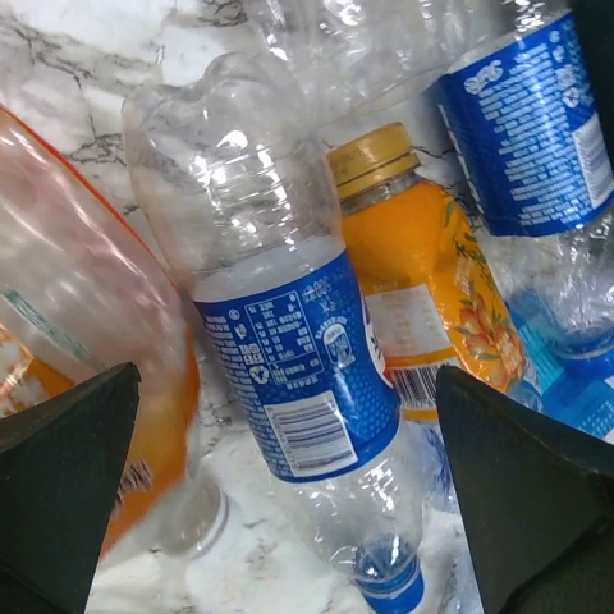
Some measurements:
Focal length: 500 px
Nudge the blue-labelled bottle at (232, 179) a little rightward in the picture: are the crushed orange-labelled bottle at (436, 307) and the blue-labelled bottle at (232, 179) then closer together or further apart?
closer together

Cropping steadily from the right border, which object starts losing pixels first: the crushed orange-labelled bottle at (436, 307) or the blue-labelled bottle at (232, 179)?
the crushed orange-labelled bottle

